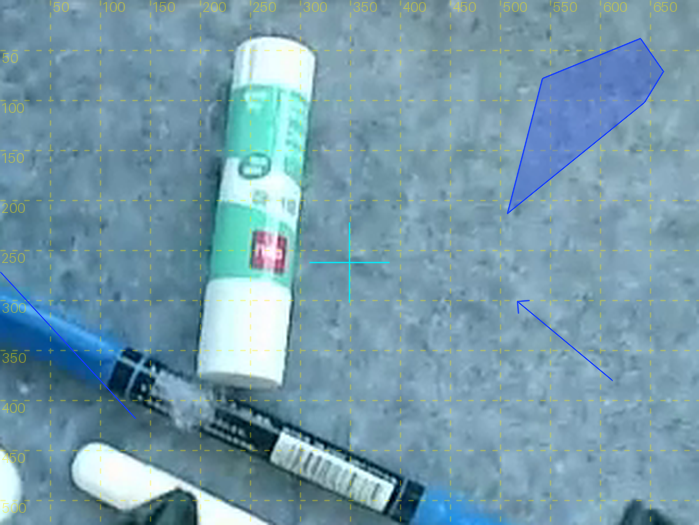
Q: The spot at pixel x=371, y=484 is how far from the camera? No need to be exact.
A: 23cm
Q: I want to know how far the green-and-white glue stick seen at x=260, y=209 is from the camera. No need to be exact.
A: 24cm
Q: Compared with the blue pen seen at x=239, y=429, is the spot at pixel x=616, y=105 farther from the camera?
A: yes
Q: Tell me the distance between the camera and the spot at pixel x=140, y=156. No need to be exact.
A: 26cm
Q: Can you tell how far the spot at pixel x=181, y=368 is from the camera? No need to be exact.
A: 25cm
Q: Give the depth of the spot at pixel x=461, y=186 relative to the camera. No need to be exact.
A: 26cm
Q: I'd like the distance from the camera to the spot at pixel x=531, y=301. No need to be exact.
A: 26cm
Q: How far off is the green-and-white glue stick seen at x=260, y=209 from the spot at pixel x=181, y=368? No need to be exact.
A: 4cm
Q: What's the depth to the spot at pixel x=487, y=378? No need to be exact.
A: 25cm
